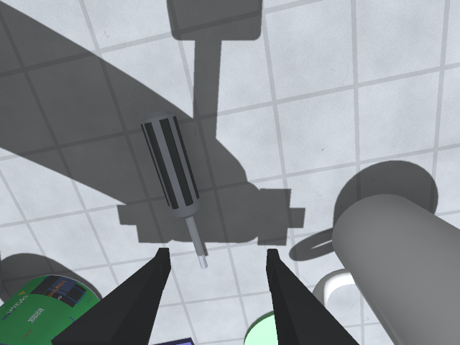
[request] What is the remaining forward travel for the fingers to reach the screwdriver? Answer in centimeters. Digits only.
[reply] 0.9
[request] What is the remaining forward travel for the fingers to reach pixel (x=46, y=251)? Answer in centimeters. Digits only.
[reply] 2.8
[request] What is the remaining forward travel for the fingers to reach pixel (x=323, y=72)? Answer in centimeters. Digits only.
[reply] 3.0
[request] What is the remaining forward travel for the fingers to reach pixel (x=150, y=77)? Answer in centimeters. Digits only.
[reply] 3.1
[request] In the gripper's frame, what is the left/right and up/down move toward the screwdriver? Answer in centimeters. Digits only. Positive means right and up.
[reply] (-2.7, +6.0)
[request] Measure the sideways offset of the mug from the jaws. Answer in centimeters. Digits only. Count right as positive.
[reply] +9.3
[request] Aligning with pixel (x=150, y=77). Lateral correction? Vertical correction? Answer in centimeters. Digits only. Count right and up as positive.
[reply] (-4.3, +11.5)
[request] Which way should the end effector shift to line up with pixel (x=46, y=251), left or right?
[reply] left
